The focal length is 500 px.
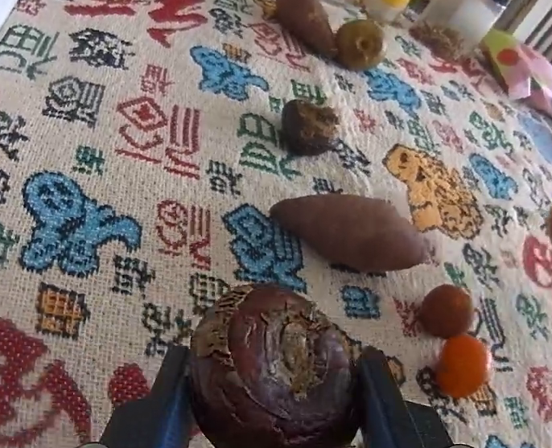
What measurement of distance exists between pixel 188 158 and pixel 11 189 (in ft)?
0.339

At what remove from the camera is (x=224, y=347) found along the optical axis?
10.0 cm

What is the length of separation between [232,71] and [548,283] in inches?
12.13

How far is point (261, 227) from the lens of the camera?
0.272 meters

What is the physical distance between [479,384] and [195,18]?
13.52 inches

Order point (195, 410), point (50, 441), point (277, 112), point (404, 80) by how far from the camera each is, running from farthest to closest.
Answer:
point (404, 80)
point (277, 112)
point (50, 441)
point (195, 410)

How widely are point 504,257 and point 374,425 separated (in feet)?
1.046

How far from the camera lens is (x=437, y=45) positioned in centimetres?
58.3

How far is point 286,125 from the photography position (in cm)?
32.0

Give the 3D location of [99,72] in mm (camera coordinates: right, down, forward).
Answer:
(-113, -97, 294)

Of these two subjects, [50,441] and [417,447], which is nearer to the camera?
[417,447]

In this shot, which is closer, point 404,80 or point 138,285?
point 138,285

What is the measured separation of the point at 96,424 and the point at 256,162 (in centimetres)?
18.5

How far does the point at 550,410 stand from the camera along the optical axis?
0.280 meters

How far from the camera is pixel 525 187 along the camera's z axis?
0.459 meters

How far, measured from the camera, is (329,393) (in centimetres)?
10.1

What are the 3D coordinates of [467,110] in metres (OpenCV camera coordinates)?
(0.212, -0.126, 0.513)

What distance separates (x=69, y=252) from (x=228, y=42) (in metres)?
0.240

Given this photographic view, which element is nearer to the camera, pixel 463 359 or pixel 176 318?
pixel 176 318

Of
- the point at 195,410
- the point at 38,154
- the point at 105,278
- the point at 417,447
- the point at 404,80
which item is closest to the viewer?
the point at 417,447

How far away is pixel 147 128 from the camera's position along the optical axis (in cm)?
28.2

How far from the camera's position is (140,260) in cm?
22.6

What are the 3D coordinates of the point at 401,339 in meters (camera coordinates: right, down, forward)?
(0.069, 0.063, 0.262)
